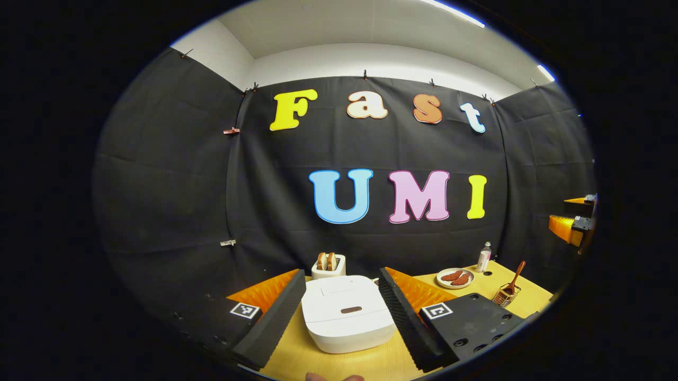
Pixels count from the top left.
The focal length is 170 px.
[request] How far is pixel column 445, row 212 from me, looking through this camera?
a: 78.4 cm
b: 38.6 cm
c: 159.2 cm
d: 323.6 cm
[reply] a
[request] Need to know the nearer one: pixel column 259, row 171 or pixel column 206, row 207.
a: pixel column 206, row 207
b: pixel column 259, row 171
[reply] a
[request] Depth to pixel column 287, row 246, please.
a: 56.8 cm
b: 88.4 cm
[reply] b
[request] camera to pixel column 431, row 144 distance pls
a: 130.0 cm
b: 81.1 cm
c: 208.2 cm
[reply] b
[request] Report the depth value at pixel column 295, row 172.
a: 44.1 cm
b: 88.3 cm
[reply] b
[request] Check: pixel column 248, row 254 nearer than 40 cm to camera?
a: No
b: Yes
[reply] a
[request] How long would a straight line from pixel column 295, row 172 to pixel column 431, row 144 be?
a: 21.6 cm
b: 41.0 cm
c: 11.3 cm
d: 78.1 cm
[reply] d
